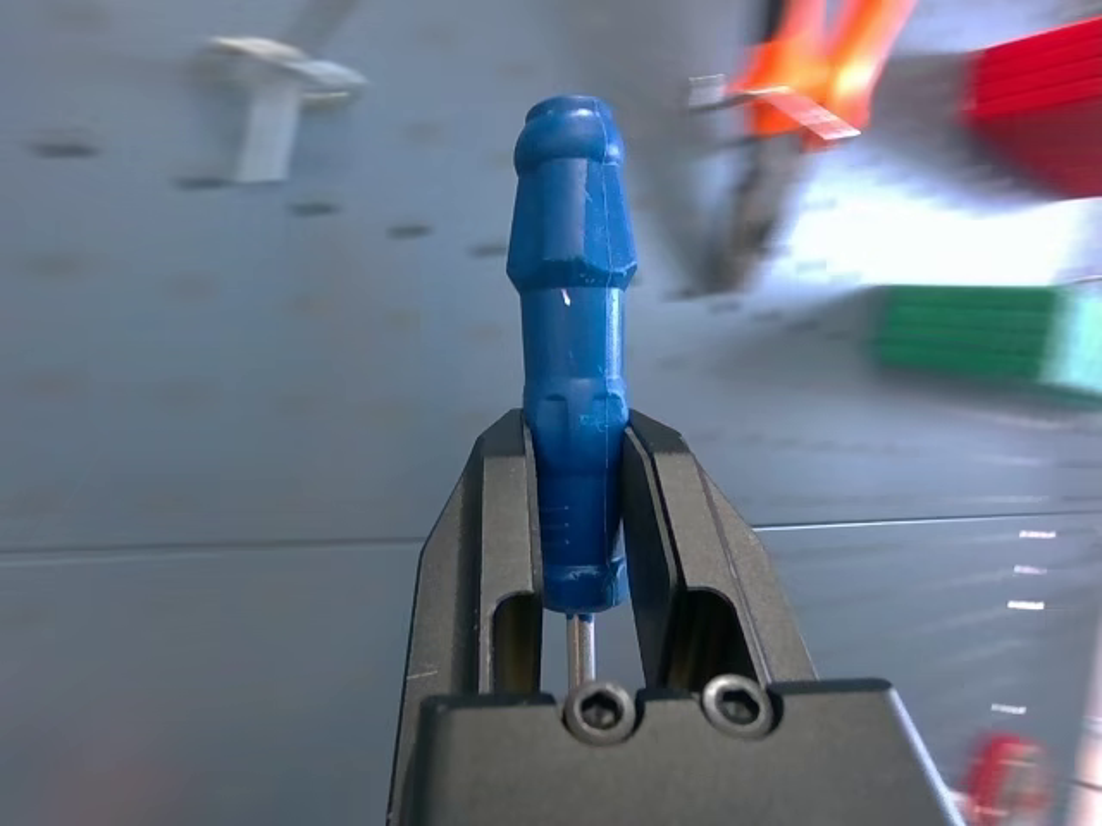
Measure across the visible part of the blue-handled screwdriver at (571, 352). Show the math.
Actual size ≈ 8.9 cm
Endpoints: (571, 97), (571, 615)
Size in pixels = 615 − 97 = 518 px
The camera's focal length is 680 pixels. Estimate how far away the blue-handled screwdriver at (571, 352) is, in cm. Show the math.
Depth = focal length × actual size ÷ size in pixels = 680 × 8.9 ÷ 518 = 11.7 cm
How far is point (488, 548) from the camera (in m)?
0.088
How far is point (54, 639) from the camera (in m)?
0.146
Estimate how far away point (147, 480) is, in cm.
14.9
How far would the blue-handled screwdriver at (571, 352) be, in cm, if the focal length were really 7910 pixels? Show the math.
Depth = focal length × actual size ÷ size in pixels = 7910 × 8.9 ÷ 518 = 135.9 cm
